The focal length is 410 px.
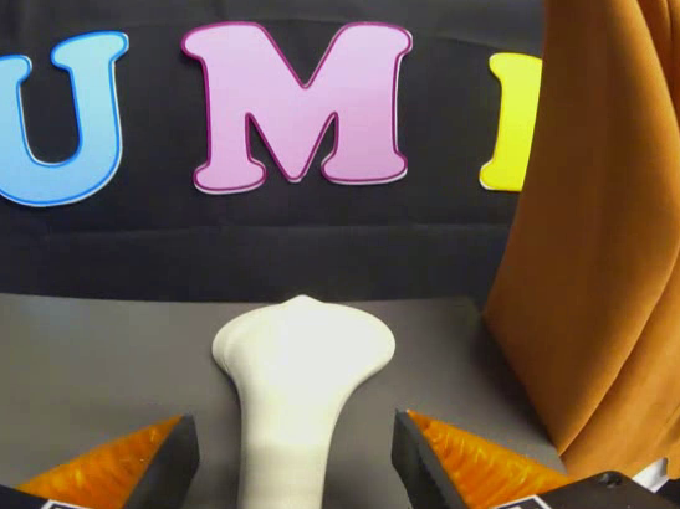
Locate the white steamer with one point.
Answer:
[289,447]

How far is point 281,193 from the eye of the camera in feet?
2.083

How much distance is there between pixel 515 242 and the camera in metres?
0.247

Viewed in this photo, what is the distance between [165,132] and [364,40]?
1.115 feet

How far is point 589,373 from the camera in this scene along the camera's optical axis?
0.174 metres

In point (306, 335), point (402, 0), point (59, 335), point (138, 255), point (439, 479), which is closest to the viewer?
point (439, 479)

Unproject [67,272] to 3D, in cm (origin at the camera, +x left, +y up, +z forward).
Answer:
(49.2, -3.9, 62.2)

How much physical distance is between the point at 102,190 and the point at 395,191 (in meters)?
0.485

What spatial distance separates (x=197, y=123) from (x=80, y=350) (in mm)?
426

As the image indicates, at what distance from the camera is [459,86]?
598 mm

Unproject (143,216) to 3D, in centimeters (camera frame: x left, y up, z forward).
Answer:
(31.7, 7.1, 60.4)

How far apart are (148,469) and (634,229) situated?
20.4 centimetres

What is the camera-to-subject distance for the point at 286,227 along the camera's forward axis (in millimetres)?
667

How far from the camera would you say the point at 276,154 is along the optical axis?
59.8 centimetres

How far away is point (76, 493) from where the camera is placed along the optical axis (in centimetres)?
7.2

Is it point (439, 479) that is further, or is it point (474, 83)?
point (474, 83)

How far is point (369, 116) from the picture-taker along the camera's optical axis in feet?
1.951

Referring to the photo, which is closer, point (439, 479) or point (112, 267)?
point (439, 479)
